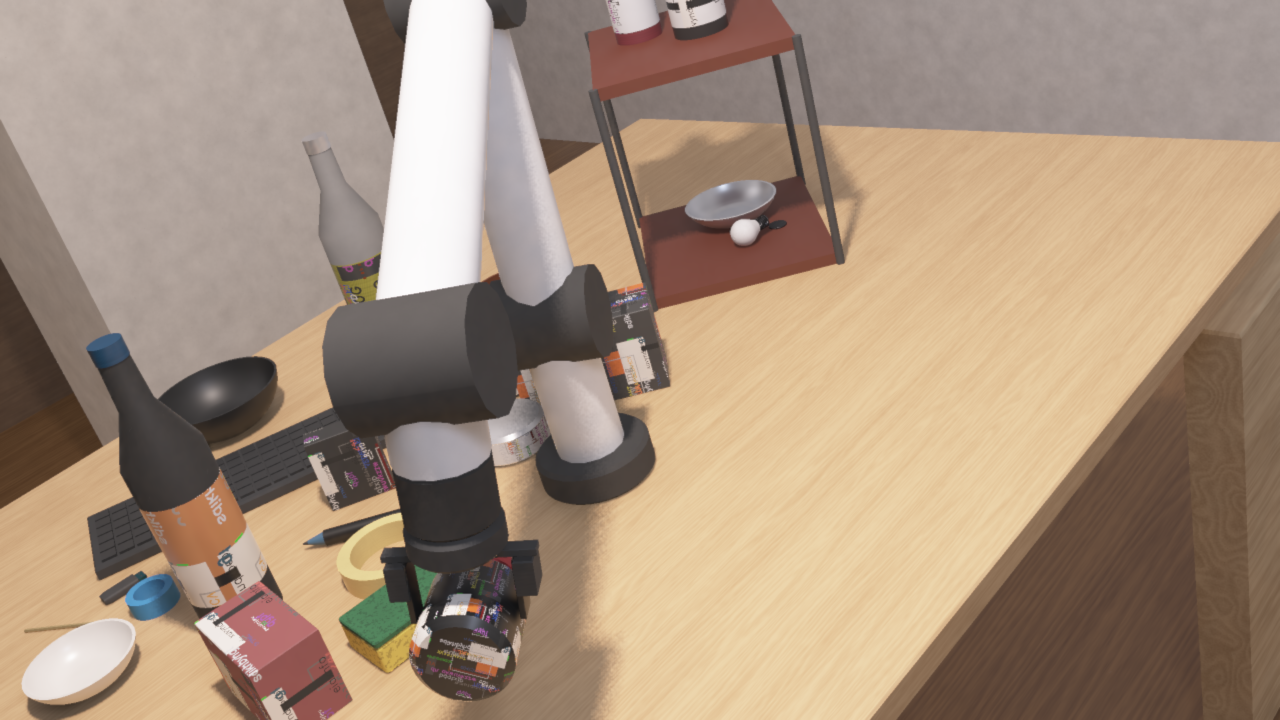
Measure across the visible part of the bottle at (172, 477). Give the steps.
True size: about 7.4 cm
Edges: (133, 497), (213, 457)
Apparent size = sqrt((213 - 133)^2 + (497 - 457)^2) = 89 px
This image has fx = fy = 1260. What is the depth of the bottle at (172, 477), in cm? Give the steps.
Depth = focal length * true size / apparent size = 1260 * 7.4 / 89 = 104.8 cm
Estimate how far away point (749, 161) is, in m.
1.899
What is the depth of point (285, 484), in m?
1.370
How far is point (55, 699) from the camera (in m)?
1.109
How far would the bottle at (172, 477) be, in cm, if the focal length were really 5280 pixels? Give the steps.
Depth = focal length * true size / apparent size = 5280 * 7.4 / 89 = 439.0 cm
